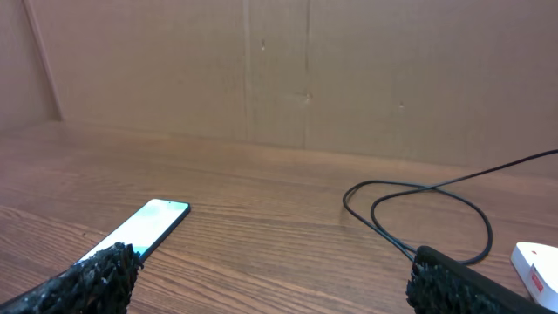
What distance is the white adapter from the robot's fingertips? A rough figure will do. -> I'd put it at 0.36 m.
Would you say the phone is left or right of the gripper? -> Confirmed: left.
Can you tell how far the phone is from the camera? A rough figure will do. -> 0.39 m or so.
